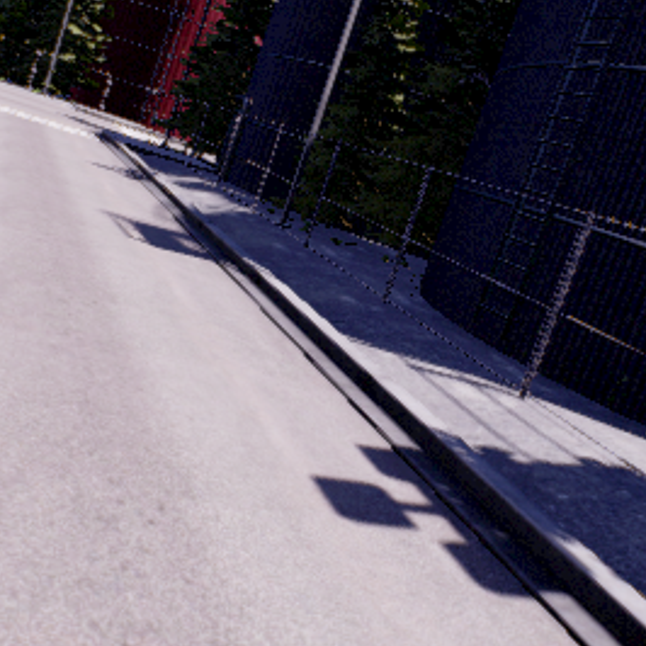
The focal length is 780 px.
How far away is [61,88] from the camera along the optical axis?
59.0 metres

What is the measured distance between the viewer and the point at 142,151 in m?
36.2

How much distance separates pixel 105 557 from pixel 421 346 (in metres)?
9.64

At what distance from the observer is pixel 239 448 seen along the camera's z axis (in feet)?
23.6

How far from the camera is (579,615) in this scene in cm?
605

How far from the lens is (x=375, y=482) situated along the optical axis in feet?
24.5

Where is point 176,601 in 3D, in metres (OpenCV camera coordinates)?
(-0.85, 1.60, 4.75)

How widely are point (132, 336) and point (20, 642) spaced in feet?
18.0

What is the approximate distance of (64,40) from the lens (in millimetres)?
58434

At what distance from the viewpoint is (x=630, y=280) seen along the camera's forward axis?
13.8 meters

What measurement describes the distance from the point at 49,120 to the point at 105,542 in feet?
119

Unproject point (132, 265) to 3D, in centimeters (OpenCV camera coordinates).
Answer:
(-311, -100, 1287)

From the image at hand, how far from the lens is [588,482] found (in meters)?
9.45

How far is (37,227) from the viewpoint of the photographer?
43.8 feet

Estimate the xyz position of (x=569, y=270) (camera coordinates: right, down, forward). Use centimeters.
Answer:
(386, -86, 1194)

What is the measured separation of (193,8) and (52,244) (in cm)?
5329

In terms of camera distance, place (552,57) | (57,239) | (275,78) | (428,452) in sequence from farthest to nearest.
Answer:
(275,78) → (552,57) → (57,239) → (428,452)

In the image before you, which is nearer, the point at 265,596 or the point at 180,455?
the point at 265,596

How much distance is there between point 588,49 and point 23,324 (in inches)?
480

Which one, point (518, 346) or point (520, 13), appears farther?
point (520, 13)

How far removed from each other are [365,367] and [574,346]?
5.91 metres

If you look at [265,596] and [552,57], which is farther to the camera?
[552,57]

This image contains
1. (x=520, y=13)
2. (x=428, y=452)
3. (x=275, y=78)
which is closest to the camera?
(x=428, y=452)
